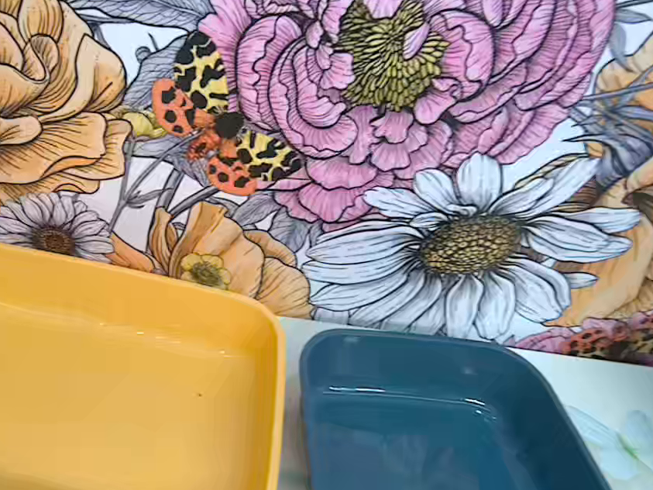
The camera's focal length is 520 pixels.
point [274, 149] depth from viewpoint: 49.8 cm
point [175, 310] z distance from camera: 51.4 cm
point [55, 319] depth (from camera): 50.2 cm
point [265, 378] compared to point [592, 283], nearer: Point [265, 378]
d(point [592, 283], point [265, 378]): 39.6 cm
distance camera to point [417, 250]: 59.0 cm
